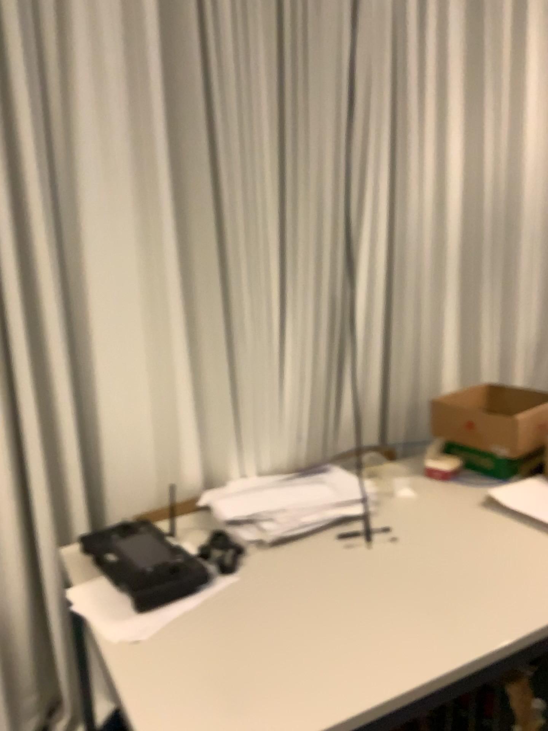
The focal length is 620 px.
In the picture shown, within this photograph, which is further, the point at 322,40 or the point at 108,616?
the point at 322,40

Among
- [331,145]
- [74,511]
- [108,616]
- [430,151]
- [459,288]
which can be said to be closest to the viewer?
[108,616]

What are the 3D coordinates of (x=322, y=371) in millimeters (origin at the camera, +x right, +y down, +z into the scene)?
(154, 26, 2008)

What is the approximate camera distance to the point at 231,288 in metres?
1.79

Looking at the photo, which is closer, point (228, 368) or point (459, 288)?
point (228, 368)

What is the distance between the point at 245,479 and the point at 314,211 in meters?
0.83

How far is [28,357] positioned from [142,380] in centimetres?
32

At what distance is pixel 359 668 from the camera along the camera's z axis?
1.04m

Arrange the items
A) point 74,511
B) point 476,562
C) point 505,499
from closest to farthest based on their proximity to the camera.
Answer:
point 476,562
point 505,499
point 74,511

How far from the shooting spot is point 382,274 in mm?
2061

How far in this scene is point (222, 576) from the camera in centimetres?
132

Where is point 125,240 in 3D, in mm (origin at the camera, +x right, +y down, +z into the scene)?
(-403, -333, 1664)

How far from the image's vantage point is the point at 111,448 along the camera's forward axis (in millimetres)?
1711

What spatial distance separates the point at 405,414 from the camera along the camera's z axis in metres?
2.26

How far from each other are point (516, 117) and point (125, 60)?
143cm

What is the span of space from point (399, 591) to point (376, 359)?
990 millimetres

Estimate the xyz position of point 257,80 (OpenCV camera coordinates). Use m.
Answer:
(-0.05, -0.78, 1.69)

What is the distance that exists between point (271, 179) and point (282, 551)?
102 centimetres

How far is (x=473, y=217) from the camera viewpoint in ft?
7.32

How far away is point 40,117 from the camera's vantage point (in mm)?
1510

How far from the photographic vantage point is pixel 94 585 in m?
1.30

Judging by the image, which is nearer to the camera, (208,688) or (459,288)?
(208,688)

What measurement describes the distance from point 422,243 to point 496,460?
0.79 metres
